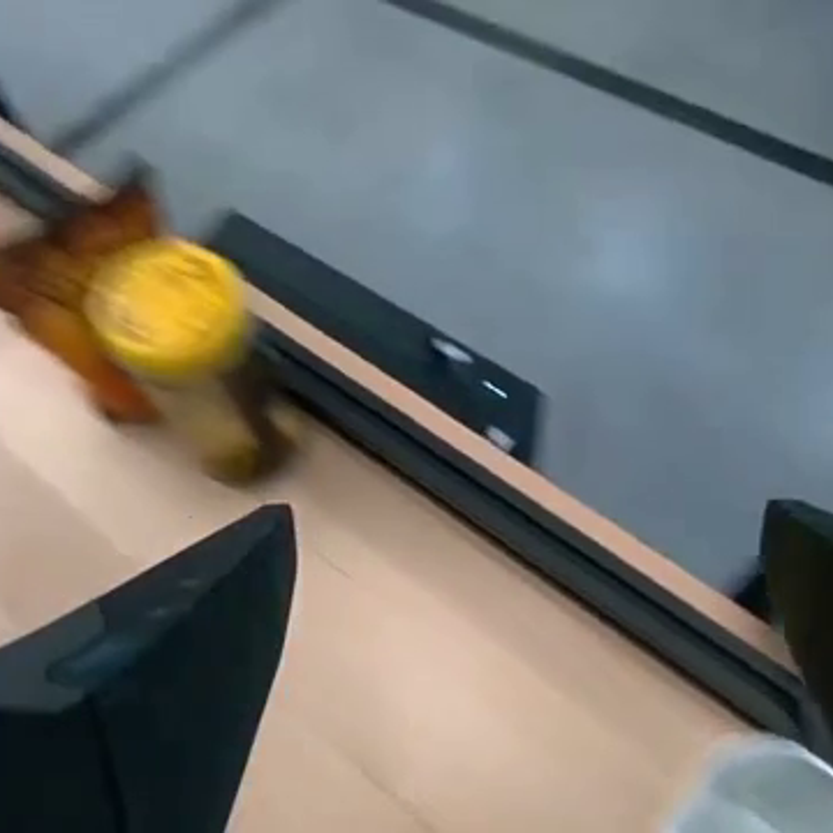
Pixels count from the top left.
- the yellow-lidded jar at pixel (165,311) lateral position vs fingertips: Left by 0.106 m.
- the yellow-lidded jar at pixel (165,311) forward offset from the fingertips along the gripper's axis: 0.150 m.
